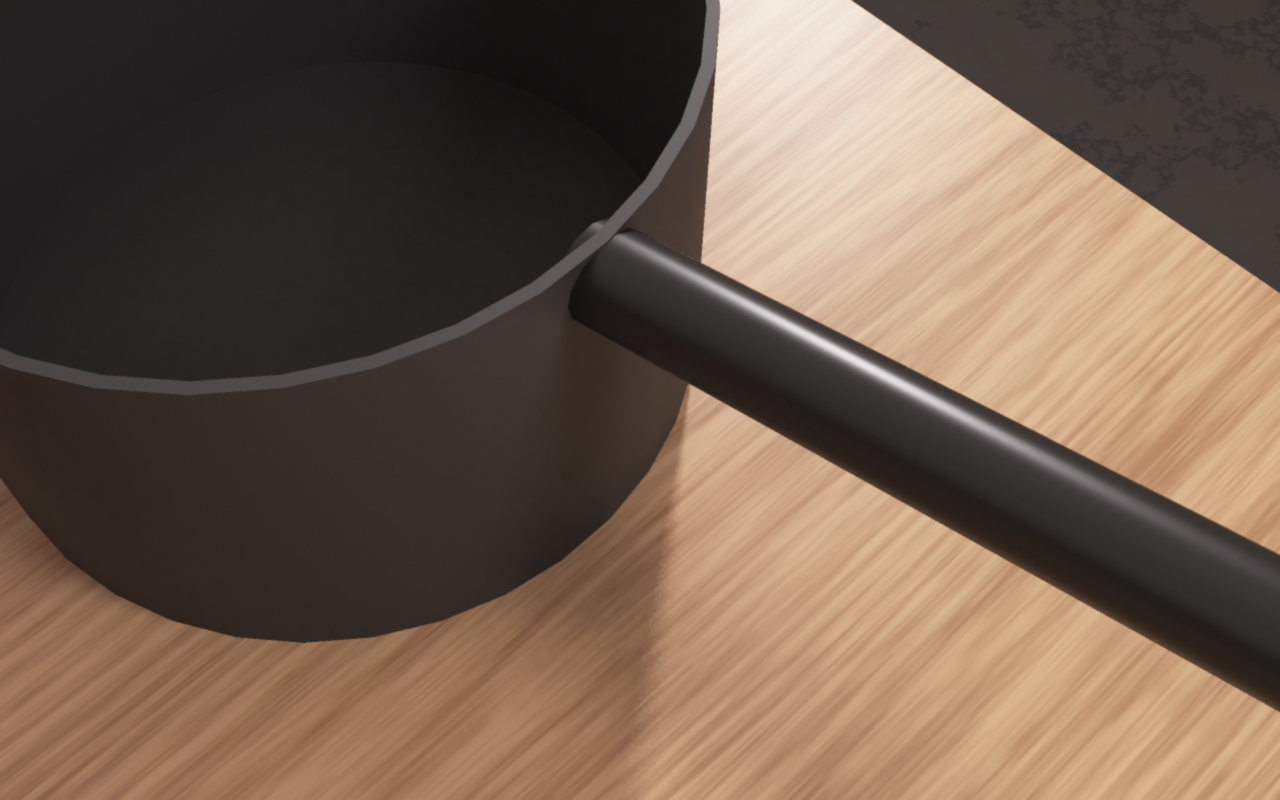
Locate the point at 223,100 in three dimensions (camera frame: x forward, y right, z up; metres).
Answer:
(0.492, -0.125, 0.090)

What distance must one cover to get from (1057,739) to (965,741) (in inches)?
0.85

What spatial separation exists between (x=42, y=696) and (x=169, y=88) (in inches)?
7.32

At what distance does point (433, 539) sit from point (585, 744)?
2.45 inches

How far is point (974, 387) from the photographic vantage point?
0.438m

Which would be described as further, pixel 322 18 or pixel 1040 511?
pixel 322 18

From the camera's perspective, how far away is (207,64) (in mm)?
485

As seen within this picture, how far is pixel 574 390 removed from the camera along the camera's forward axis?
1.157 ft

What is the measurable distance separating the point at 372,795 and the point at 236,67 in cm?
22.9

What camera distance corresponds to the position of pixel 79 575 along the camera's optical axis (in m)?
0.410

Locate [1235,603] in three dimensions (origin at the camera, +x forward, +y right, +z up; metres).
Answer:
(0.251, 0.091, -0.031)

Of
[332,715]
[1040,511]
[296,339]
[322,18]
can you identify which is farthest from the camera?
[322,18]

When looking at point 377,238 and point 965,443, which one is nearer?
point 965,443

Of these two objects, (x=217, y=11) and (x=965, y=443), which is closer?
(x=965, y=443)

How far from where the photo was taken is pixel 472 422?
0.335 m

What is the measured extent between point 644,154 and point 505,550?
5.24 inches

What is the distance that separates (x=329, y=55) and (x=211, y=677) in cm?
19.9

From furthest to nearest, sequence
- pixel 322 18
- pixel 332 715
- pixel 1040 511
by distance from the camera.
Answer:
1. pixel 322 18
2. pixel 332 715
3. pixel 1040 511

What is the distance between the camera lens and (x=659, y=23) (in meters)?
0.413

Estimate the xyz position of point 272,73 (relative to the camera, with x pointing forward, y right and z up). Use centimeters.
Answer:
(49.7, -11.1, 9.9)

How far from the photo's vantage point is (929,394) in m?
0.284

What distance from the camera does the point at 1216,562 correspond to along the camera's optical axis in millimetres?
254

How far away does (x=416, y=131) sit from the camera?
1.590 ft
